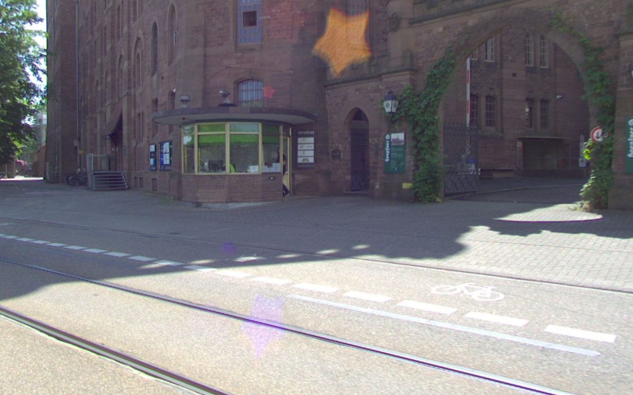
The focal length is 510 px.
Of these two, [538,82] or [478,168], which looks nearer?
[478,168]

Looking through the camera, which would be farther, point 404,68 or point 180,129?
point 180,129

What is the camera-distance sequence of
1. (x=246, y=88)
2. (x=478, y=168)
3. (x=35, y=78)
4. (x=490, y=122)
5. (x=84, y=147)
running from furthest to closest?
(x=84, y=147), (x=35, y=78), (x=490, y=122), (x=246, y=88), (x=478, y=168)

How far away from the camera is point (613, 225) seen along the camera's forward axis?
11.2m

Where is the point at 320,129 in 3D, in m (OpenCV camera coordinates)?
(0.11, -2.44, 19.03)

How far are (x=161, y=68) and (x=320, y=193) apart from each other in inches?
408

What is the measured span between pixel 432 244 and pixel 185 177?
982 centimetres

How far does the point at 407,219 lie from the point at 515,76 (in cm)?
1534

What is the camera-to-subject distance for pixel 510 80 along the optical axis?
25.4 meters

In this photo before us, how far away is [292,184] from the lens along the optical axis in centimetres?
1911

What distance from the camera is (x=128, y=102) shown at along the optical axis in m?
29.9

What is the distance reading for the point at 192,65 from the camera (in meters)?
20.0

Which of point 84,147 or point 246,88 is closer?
point 246,88

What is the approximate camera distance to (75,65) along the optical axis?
50927mm

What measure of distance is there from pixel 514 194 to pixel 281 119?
25.4 ft

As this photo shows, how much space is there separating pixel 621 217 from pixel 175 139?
49.5ft

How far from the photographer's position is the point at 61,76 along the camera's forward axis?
50.3m

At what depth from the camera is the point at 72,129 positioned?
51158 mm

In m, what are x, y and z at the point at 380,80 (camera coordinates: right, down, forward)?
(2.12, -3.83, 17.56)

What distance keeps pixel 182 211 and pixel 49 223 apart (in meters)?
4.10

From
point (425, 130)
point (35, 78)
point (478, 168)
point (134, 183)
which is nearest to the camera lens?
point (425, 130)

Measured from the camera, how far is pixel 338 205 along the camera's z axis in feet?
54.3

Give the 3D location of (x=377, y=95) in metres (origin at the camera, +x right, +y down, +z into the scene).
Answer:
(2.04, -3.38, 17.71)
